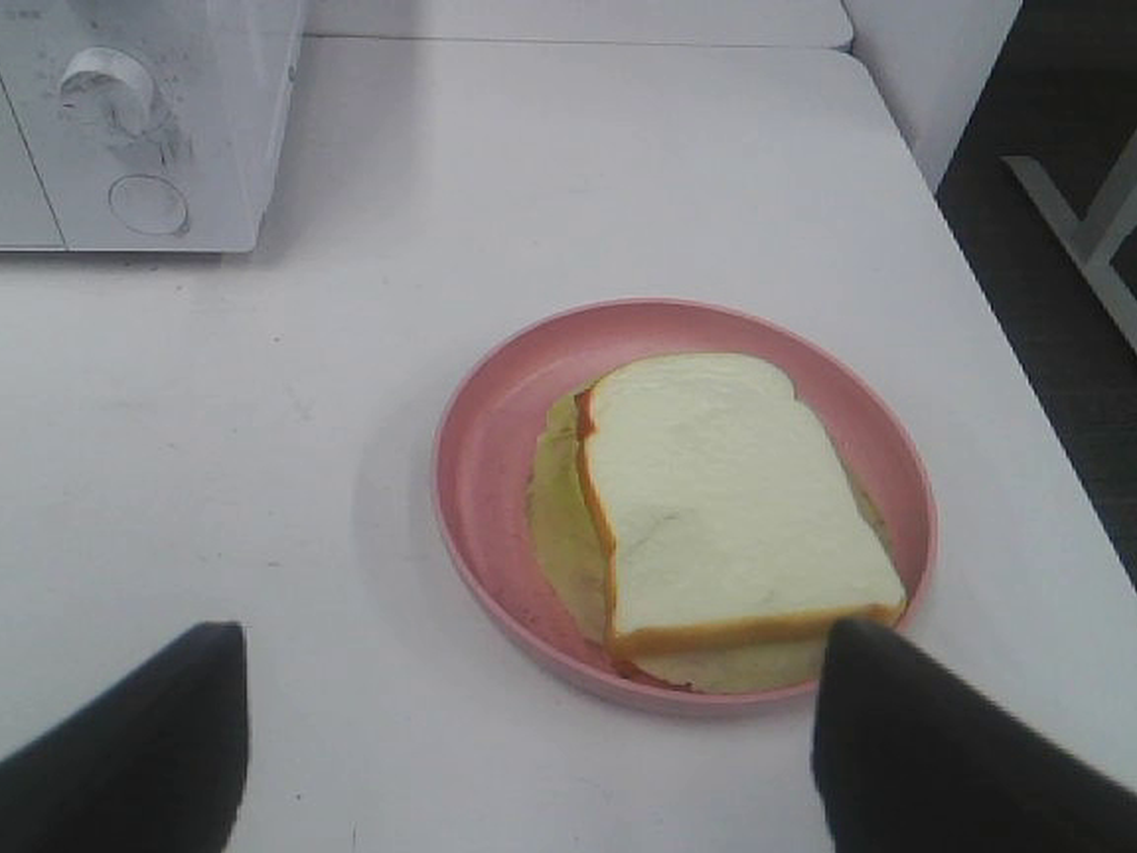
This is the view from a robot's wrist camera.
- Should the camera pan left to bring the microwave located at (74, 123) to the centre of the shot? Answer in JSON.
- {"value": "yes"}
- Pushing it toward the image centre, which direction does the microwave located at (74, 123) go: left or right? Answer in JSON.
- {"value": "right"}
